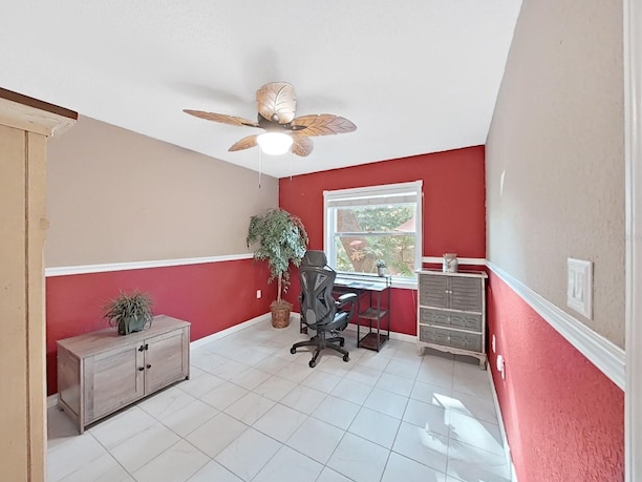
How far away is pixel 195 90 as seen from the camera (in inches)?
69.8

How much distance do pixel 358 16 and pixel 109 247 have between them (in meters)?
2.67

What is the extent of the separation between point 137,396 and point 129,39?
2443 mm

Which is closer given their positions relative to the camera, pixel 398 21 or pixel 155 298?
pixel 398 21

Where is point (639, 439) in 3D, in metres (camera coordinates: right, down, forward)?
(0.47, 0.29, 0.39)

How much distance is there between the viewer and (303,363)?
2.70 meters

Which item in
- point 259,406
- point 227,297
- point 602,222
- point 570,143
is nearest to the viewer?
point 602,222

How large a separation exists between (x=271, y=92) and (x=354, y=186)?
7.26 feet

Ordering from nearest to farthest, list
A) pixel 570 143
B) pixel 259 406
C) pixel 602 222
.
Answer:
pixel 602 222 → pixel 570 143 → pixel 259 406

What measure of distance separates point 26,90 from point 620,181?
9.99ft

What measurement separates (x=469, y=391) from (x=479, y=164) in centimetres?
228

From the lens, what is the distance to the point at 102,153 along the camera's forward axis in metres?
2.26

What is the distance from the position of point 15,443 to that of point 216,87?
1.91 m

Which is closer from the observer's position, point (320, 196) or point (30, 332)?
point (30, 332)

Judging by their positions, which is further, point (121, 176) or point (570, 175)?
point (121, 176)

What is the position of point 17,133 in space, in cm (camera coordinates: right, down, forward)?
(-80, -28, 65)

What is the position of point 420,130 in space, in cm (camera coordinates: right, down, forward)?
(95, -106, 246)

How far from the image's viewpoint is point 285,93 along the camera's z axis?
1.58 metres

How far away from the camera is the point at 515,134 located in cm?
131

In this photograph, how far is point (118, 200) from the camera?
2.38 meters

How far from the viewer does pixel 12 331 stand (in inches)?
25.4

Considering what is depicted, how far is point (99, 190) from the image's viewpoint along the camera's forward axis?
2249mm

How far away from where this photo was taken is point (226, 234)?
343cm
